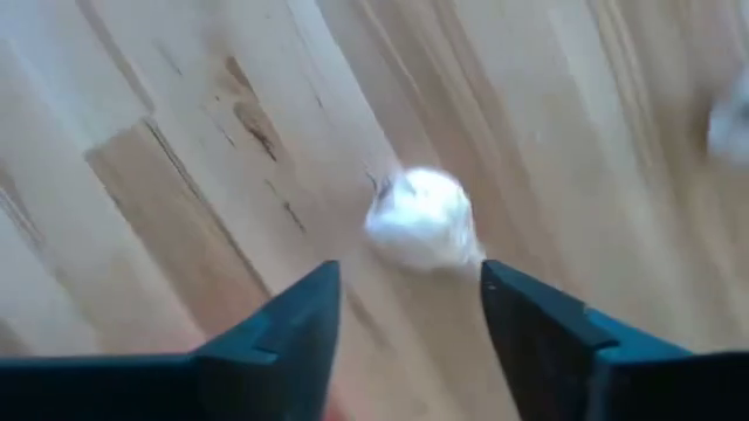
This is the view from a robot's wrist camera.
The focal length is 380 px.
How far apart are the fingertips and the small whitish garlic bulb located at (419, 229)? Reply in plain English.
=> The gap is 0.036 m.
